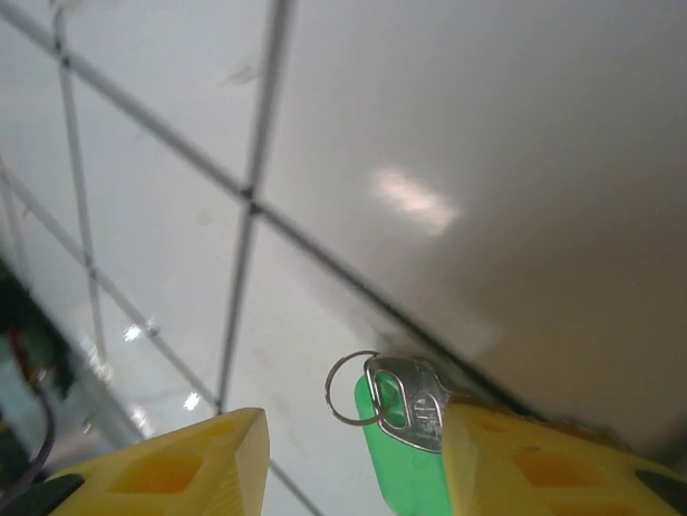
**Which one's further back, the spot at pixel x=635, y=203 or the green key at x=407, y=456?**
The green key at x=407, y=456.

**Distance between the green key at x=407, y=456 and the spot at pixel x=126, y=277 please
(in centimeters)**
~14.2 cm.

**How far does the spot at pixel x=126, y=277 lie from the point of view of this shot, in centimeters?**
~18.8 cm.

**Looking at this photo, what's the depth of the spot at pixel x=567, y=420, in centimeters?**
~8.0 cm.

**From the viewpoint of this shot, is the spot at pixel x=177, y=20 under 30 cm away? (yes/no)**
Yes.

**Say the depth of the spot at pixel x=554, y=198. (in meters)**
~0.068 m.

